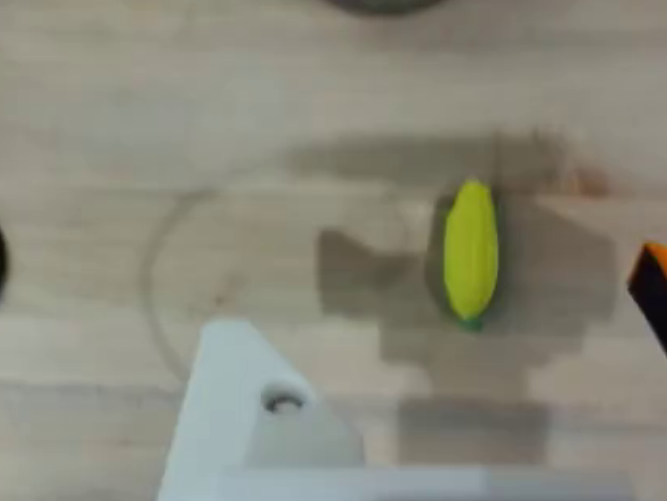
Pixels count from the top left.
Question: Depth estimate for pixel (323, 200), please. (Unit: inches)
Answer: Roughly 15.7 in from the viewpoint.

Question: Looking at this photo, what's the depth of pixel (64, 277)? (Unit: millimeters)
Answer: The depth is 415 mm.

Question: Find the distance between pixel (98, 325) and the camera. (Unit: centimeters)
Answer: Roughly 41.0 cm.

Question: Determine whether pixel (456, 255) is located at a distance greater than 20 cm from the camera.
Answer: yes

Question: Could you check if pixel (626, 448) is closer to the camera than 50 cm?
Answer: yes

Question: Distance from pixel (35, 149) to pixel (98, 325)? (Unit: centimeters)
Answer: That's roughly 13.4 cm.

